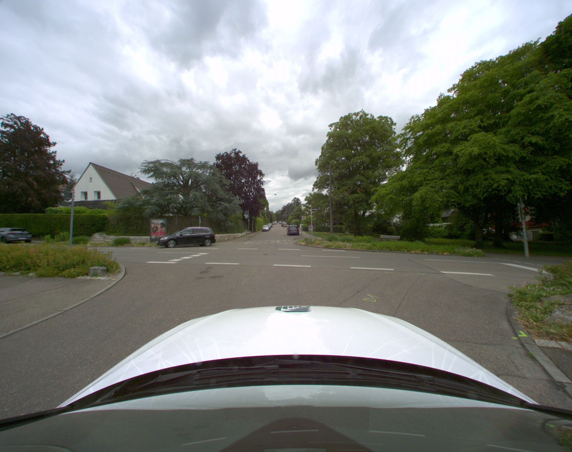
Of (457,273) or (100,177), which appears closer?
(457,273)

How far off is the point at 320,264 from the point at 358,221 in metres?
20.8

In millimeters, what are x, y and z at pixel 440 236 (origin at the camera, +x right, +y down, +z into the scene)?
(21363, 1690, 30453)

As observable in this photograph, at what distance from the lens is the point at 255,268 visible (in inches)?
301

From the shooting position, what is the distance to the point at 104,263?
25.1 ft

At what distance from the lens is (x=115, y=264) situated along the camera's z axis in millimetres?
8213

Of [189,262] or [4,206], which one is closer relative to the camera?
[189,262]

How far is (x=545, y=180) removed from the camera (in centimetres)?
1222

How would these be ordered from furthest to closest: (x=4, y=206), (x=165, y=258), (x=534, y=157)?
(x=4, y=206)
(x=534, y=157)
(x=165, y=258)

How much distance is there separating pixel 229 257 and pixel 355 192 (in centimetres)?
2293

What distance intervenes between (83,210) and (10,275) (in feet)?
80.5

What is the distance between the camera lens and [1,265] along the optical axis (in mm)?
7838

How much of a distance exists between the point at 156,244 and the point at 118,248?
2.97 m

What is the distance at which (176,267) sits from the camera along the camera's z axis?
8124 millimetres

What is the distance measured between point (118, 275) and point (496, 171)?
1991cm

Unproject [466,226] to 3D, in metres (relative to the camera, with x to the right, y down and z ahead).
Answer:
(25.80, 0.30, 31.26)

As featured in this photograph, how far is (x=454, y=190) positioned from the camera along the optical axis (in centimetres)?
1425

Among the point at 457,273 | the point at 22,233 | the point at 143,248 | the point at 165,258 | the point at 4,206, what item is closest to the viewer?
the point at 457,273

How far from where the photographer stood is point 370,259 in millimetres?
10021

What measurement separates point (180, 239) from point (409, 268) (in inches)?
632

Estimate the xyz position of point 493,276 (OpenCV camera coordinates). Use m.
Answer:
(6.32, 1.58, 6.66)

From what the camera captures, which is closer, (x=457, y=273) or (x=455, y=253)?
(x=457, y=273)

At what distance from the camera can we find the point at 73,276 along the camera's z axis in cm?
696
